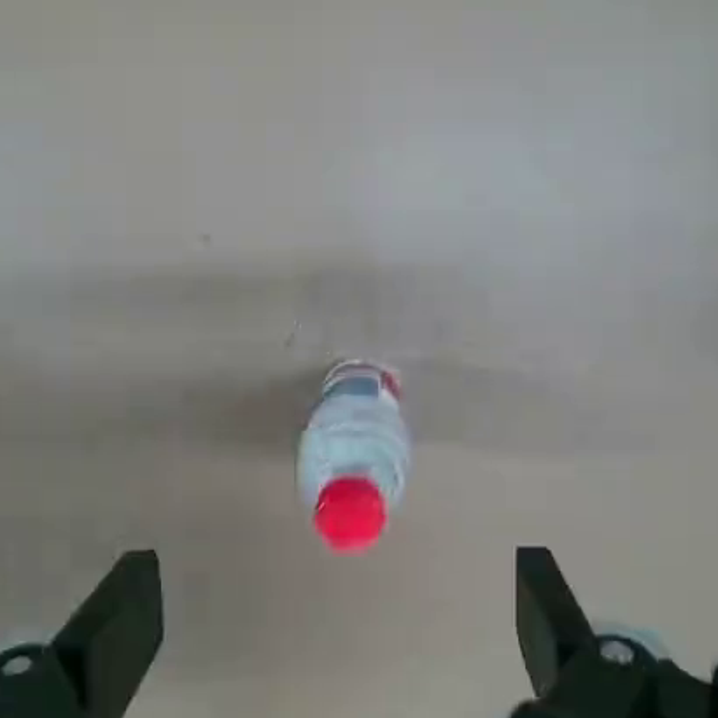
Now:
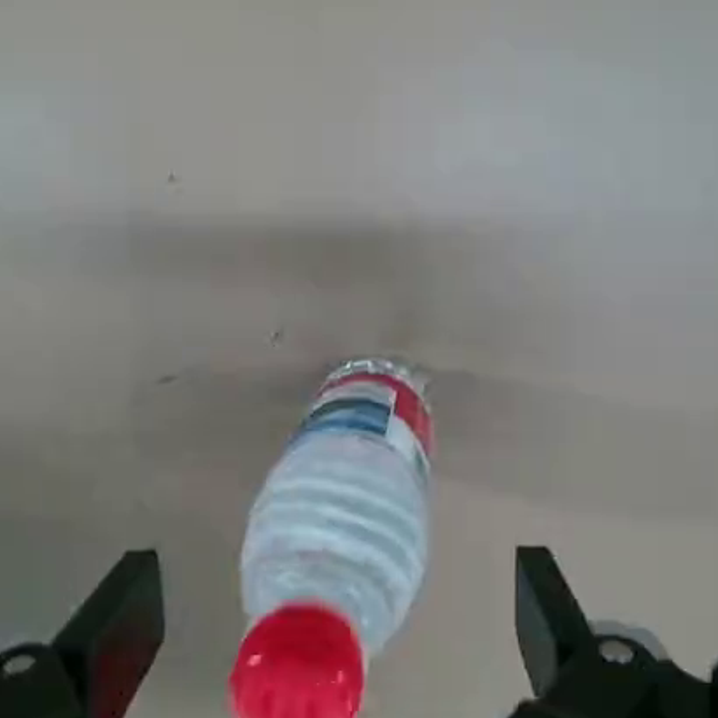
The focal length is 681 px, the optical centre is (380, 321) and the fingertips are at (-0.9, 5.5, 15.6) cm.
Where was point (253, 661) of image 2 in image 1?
[322, 505]
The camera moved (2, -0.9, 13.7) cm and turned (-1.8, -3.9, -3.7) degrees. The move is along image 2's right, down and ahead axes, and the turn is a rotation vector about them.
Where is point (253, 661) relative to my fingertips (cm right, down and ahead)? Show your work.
In image 1: (322, 505)
Lens distortion: small
Corrected for the turn = (322, 505) rotated by (1.8, 3.9, 3.7) degrees = (358, 479)
Shift in y = 479 - 661 = -182 px
Pixels from centre = 479 - 321 = 158 px
Depth = (focal length × move down - pixels from centre × move ahead) / shift = (681 × (-0.9) - 158 × 13.7) / (-182) = (-612.9 - 2164.6) / (-182) = -2777.5 / (-182) = 15.3 cm
Right of the camera = (x - centre x) × depth / focal length = (253 - 380) × 15.3 / 681 = -2.9 cm
Down from the camera = (y - centre y) × depth / focal length = (661 - 321) × 15.3 / 681 = 7.6 cm
From the fingertips = (right, down, depth) - fingertips = (-2.9, 7.6, 15.3) - (-0.9, 5.5, 15.6) = (-2.0, 2.1, -0.3) cm
Between the fingers? no
